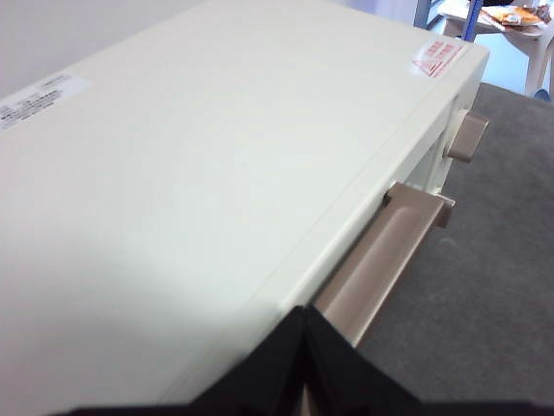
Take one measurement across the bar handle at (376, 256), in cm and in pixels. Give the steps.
Physical size: about 2.3 cm
Opposite edges: (357, 243), (401, 273)
Size in pixels = sqrt((401 - 357)^2 + (273 - 243)^2) = 53 px
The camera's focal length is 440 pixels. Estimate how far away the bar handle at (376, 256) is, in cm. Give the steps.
Distance from the camera = focal length * physical size / size in pixels = 440 * 2.3 / 53 = 19.1 cm
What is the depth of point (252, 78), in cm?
25.9
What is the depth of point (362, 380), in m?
0.09
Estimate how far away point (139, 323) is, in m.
0.15
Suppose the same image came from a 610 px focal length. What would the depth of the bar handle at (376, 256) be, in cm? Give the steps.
Distance from the camera = focal length * physical size / size in pixels = 610 * 2.3 / 53 = 26.5 cm
